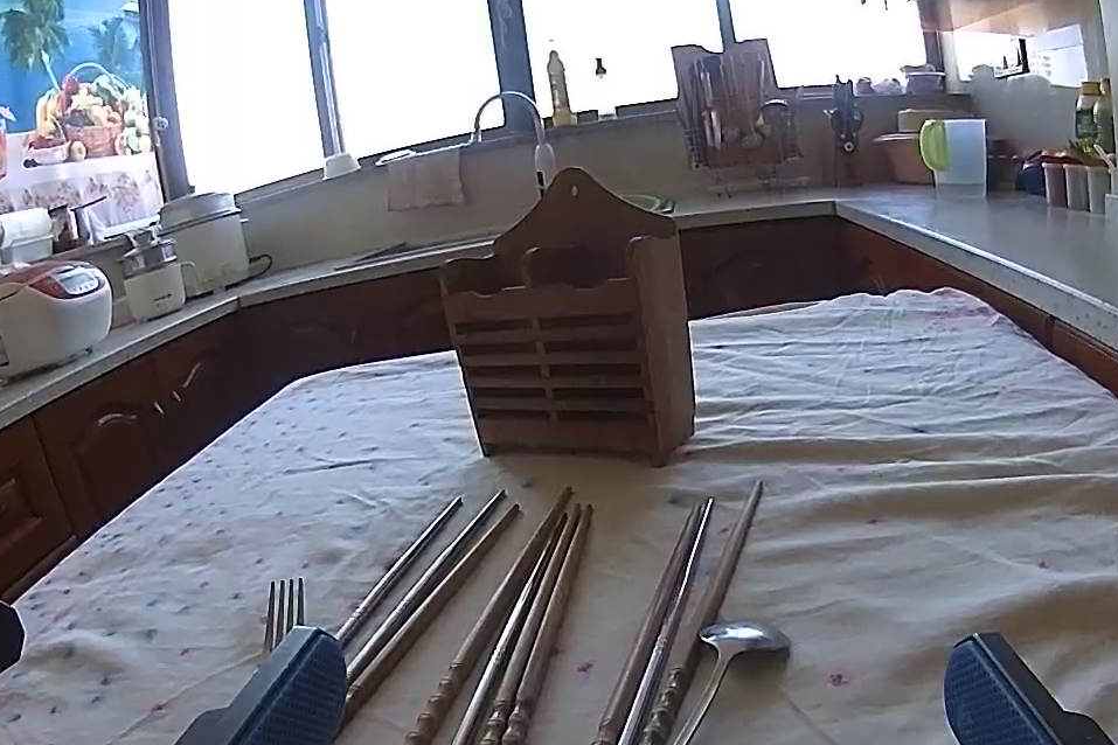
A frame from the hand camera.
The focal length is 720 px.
Operator: Give me the depth of the wooden holder at 570,333. Measure in cm. Reply in plain English.
Robot: 43.7 cm from the camera.
Operator: depth from camera for the fork
Measure in cm. Reply in plain English.
Robot: 34.8 cm.
Operator: Quick check: width of the wooden holder at 570,333, in cm? Reply in plain English.
Robot: It's about 15.9 cm across.
